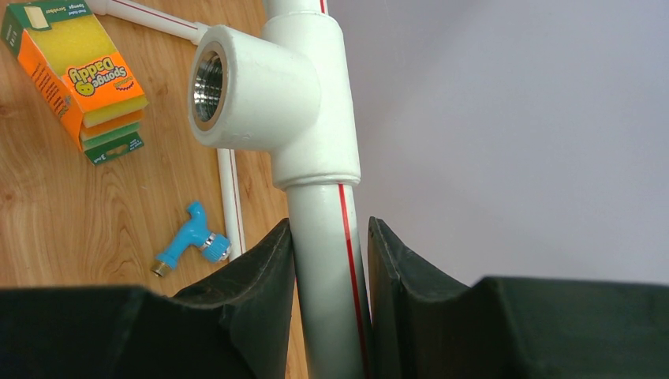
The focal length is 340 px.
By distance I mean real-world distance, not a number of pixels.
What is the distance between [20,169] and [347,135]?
0.406m

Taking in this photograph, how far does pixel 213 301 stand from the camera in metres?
0.067

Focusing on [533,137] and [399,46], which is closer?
[533,137]

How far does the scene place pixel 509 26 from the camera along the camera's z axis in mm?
438

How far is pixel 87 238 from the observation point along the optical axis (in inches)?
15.15

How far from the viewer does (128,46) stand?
46.0 cm

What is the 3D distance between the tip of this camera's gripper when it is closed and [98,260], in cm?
36.3

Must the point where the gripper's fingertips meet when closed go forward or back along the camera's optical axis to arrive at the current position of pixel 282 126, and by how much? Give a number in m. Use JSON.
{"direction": "back", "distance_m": 0.041}

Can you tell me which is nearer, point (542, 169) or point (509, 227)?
point (542, 169)

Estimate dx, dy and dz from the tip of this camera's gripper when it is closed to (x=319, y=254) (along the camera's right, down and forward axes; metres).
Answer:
(0.002, 0.005, -0.034)

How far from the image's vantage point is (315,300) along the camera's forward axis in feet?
0.376

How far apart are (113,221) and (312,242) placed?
38.9 cm

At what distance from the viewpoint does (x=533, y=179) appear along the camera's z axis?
44.6cm

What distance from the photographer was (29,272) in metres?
0.344

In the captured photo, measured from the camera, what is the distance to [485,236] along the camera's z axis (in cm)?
49.6

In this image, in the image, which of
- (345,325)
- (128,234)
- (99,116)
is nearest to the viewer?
(345,325)

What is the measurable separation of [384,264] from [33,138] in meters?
0.442

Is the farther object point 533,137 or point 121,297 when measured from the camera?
point 533,137

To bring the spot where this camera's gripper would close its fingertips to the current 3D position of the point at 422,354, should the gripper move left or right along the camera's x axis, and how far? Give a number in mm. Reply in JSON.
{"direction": "right", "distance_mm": 22}

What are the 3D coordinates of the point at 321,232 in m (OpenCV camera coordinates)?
(-0.003, 0.015, 0.116)

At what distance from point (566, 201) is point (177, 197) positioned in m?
0.516

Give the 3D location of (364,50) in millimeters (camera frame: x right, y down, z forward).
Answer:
(58, -235, 579)

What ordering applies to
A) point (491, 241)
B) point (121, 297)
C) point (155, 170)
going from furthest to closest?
point (491, 241) → point (155, 170) → point (121, 297)

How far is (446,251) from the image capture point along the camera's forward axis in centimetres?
53.8

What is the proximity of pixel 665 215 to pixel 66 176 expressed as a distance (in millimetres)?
673

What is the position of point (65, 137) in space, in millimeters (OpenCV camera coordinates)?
(-308, -58, 387)

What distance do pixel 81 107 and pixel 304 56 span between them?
1.114ft
